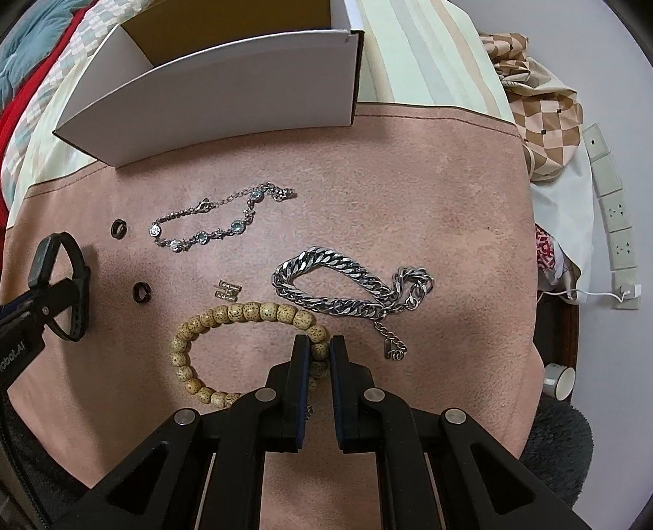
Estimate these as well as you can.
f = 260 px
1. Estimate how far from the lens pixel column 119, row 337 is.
About 0.130 m
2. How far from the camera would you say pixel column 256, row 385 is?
About 0.126 m
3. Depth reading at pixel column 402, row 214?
About 0.135 m
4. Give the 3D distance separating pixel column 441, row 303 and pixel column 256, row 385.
About 0.107 m
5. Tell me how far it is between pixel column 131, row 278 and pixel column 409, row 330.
About 0.170 m
